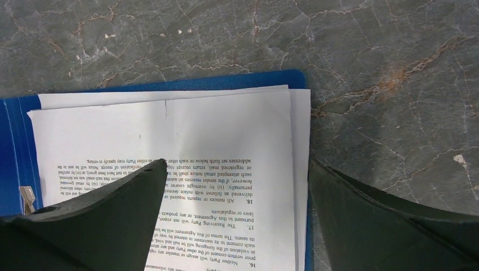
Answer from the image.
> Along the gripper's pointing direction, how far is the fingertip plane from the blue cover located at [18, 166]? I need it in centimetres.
Close to 3.7 cm.
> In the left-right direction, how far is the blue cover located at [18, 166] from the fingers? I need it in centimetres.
I'd say 19.9 cm left.
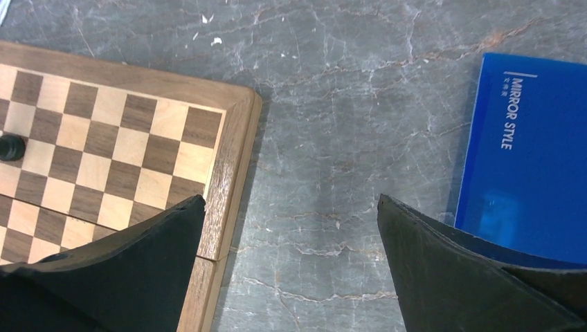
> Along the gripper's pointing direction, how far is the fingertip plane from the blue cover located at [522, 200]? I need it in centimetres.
Close to 3.6 cm.
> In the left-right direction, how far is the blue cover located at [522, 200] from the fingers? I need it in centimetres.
I'd say 16.9 cm right.
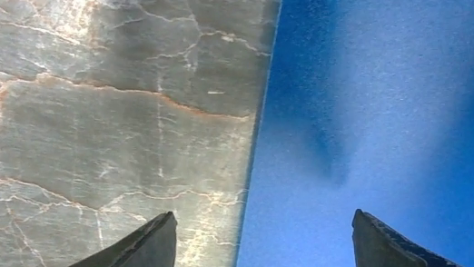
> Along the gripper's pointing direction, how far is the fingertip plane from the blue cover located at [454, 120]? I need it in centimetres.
Close to 3.6 cm.
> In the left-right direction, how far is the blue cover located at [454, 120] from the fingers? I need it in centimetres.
I'd say 7.7 cm right.
